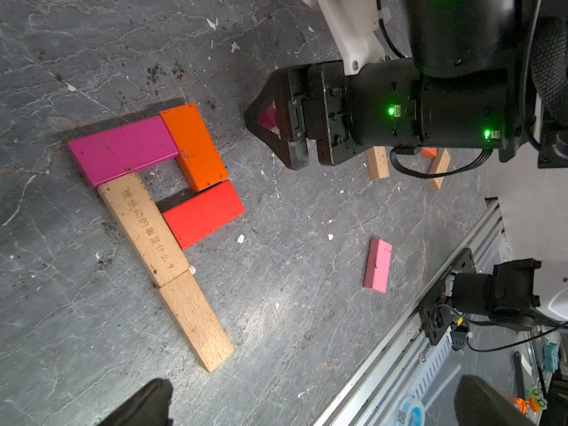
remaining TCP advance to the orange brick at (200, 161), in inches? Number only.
6.7
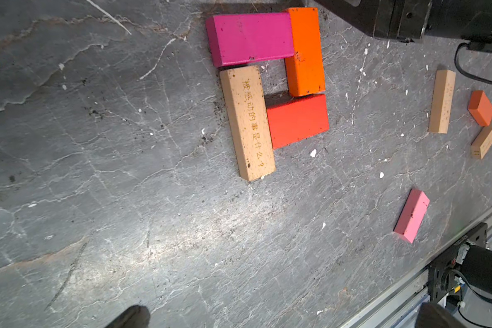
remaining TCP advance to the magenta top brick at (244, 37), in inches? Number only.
5.5
